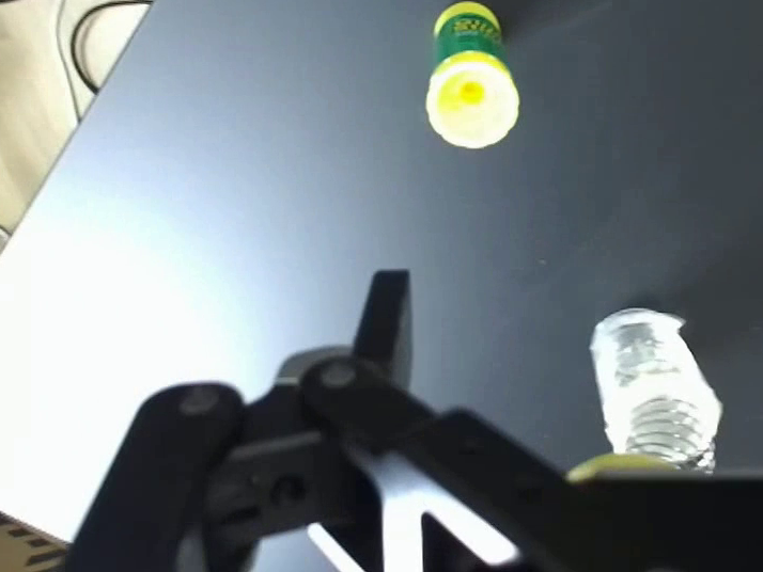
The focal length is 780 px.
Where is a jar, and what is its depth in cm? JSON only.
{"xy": [652, 379], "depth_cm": 38.7}
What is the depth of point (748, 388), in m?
0.469
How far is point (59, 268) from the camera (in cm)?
41.8
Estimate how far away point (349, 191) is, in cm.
40.5
